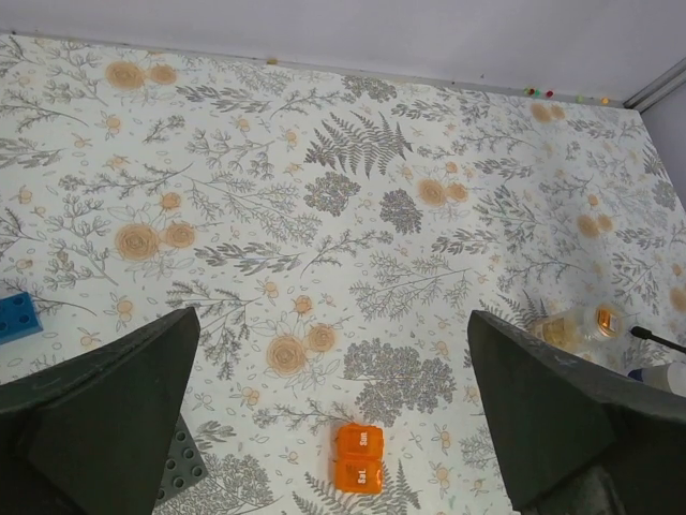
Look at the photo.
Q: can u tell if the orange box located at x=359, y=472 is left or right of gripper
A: right
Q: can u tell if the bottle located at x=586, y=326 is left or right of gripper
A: right
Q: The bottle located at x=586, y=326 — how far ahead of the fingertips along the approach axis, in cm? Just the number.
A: 18.4
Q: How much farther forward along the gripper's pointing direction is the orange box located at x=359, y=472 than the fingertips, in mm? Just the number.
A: 40
